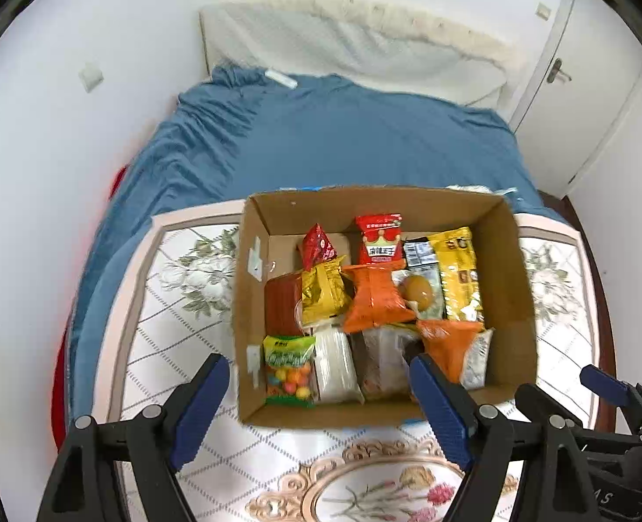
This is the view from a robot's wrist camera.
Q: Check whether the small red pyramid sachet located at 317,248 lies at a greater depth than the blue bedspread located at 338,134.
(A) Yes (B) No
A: (B) No
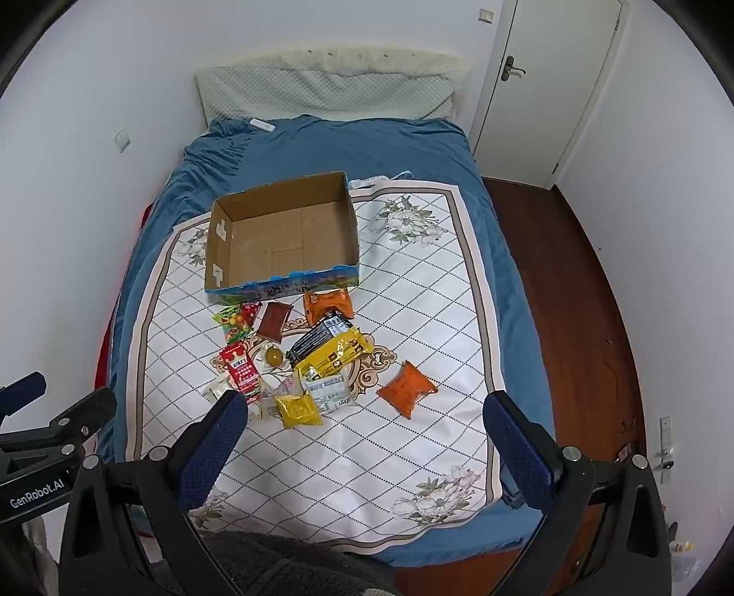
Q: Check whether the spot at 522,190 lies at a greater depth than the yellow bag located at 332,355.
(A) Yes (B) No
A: (A) Yes
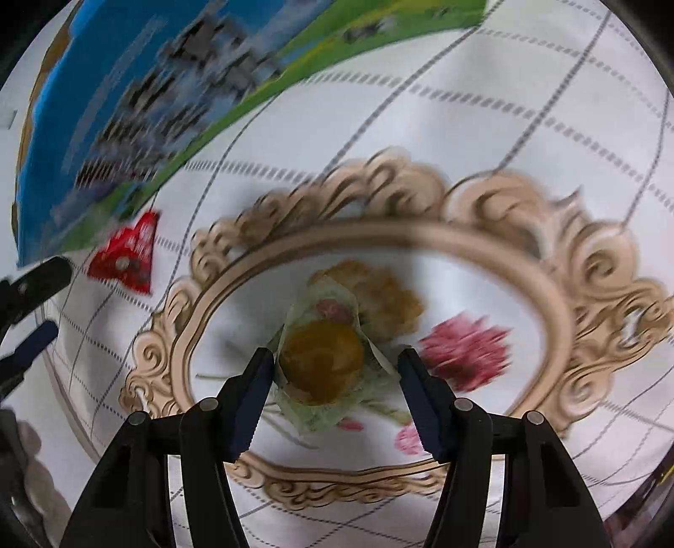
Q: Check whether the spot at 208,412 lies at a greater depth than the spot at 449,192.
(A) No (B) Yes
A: (A) No
